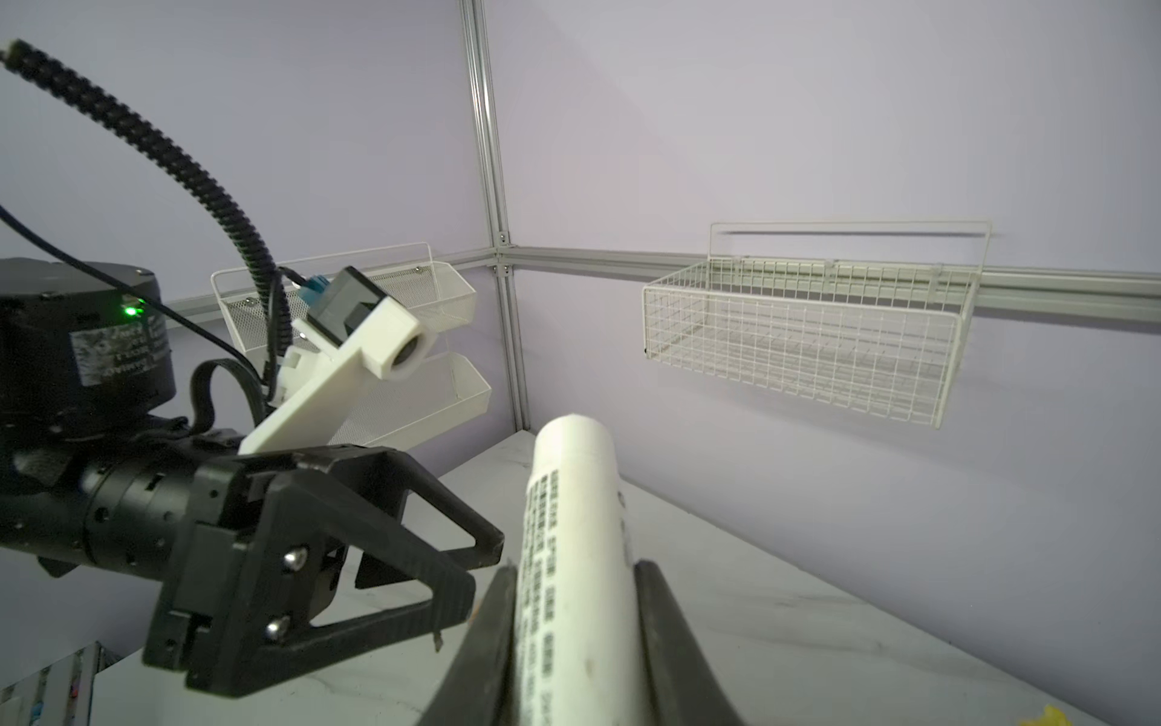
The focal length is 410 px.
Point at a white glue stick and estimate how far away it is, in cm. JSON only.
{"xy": [578, 679], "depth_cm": 6.0}
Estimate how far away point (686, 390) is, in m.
0.663
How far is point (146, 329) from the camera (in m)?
0.170
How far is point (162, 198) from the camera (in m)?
0.532
